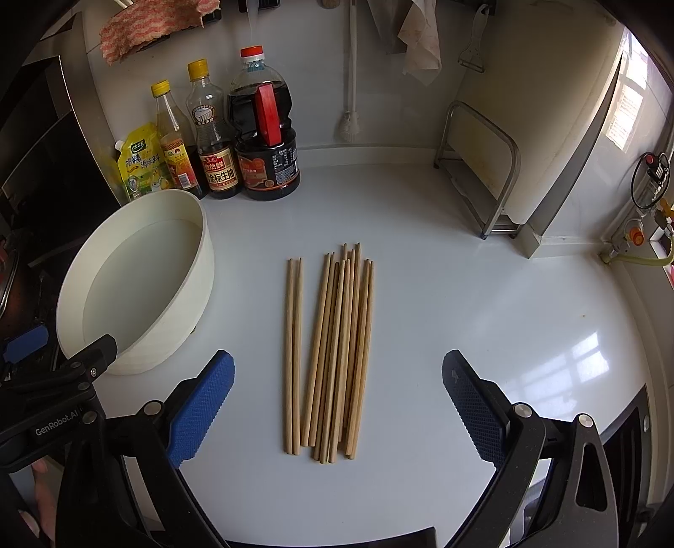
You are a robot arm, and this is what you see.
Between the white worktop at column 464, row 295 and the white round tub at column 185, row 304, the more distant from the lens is the white worktop.
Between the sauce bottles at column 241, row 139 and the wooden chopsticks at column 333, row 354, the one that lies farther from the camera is the sauce bottles.
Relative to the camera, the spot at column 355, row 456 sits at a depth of 214 mm.
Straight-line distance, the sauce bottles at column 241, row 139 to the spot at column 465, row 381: 401 mm.
